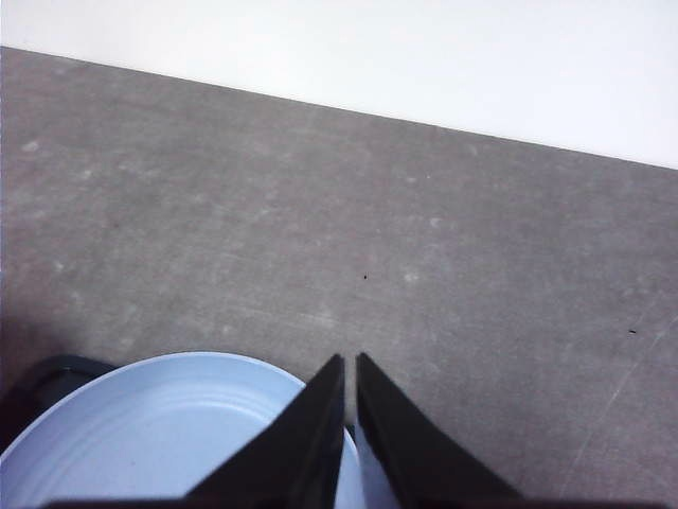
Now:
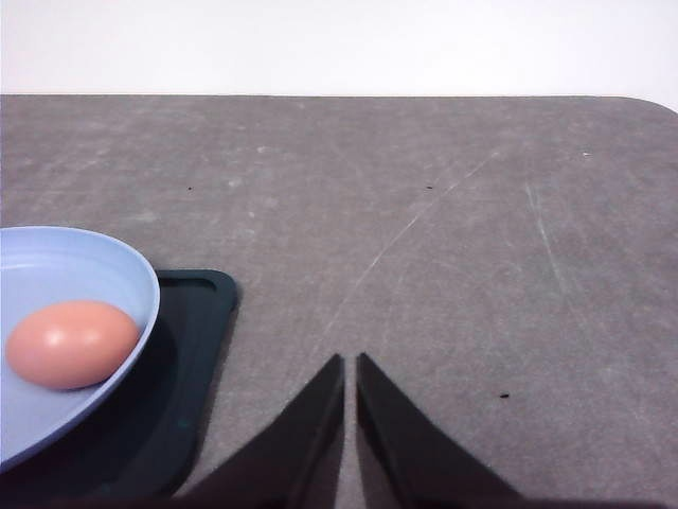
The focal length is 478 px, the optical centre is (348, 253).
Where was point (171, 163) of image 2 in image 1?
[342, 230]
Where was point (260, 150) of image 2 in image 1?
[434, 223]
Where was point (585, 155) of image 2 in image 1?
out of view
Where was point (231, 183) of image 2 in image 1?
[408, 278]
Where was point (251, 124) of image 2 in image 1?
[421, 175]
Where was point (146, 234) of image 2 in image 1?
[328, 349]
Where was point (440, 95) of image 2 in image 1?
[634, 161]
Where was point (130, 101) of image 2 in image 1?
[292, 110]
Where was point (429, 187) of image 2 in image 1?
[632, 330]
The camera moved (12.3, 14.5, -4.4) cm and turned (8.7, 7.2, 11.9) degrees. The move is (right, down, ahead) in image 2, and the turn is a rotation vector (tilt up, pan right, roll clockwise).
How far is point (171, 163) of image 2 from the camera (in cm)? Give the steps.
Match in image 1: (342, 230)
Lens distortion: small
With the camera's turn undone = (342, 230) rotated by (-8.7, -7.2, -11.9) degrees = (285, 311)
Shift in y = 311 - 163 = 148 px
Pixels from centre = 311 - 253 = 58 px
Depth = (focal length * move down - pixels from centre * move ahead) / shift = (478 * 14.5 - 58 * (-4.4)) / 148 = (6931 - (-255.2)) / 148 = 7186.2 / 148 = 48.6 cm
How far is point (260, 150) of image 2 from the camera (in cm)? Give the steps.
Match in image 1: (434, 223)
Lens distortion: small
With the camera's turn undone = (434, 223) rotated by (-8.7, -7.2, -11.9) degrees = (373, 285)
Shift in y = 285 - 150 = 135 px
Pixels from centre = 285 - 253 = 32 px
Depth = (focal length * move down - pixels from centre * move ahead) / shift = (478 * 14.5 - 32 * (-4.4)) / 135 = (6931 - (-140.8)) / 135 = 7071.8 / 135 = 52.4 cm
